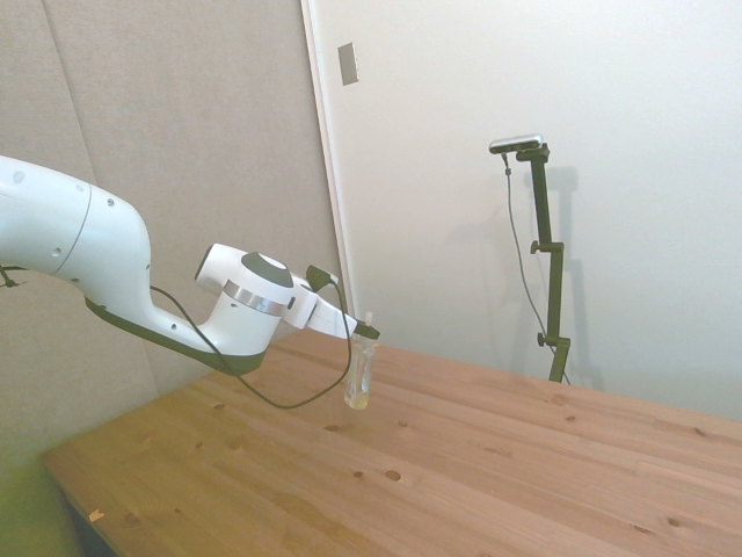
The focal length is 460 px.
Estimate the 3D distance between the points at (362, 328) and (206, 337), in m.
0.311
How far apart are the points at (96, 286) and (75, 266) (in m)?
0.034
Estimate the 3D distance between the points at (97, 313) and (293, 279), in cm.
31.4
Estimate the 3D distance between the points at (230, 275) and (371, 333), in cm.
31.4
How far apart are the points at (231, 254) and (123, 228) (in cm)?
23.2
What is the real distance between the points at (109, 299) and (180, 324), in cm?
10.0
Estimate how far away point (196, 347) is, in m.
0.611
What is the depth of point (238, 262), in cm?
66.4
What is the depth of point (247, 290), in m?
0.643
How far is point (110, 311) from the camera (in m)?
0.523
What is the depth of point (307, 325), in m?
0.742
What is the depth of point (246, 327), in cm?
64.4
